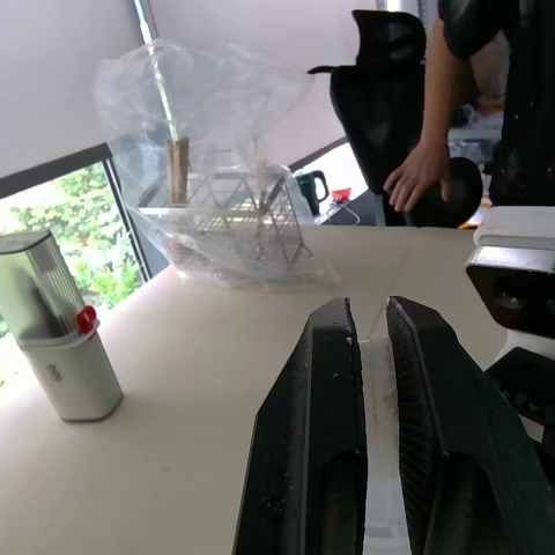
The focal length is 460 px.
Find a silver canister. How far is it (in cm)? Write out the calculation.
Position in the image: (49, 326)
Edges: (6, 235), (105, 417)
Apparent size = √((105 - 6)² + (417 - 235)²) = 207 px
Real size ≈ 19.8 cm
Depth = focal length × real size / apparent size = 460 × 19.8 / 207 = 44.0 cm
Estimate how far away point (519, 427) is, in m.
0.064
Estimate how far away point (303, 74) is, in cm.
51.6
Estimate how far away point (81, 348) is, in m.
0.437
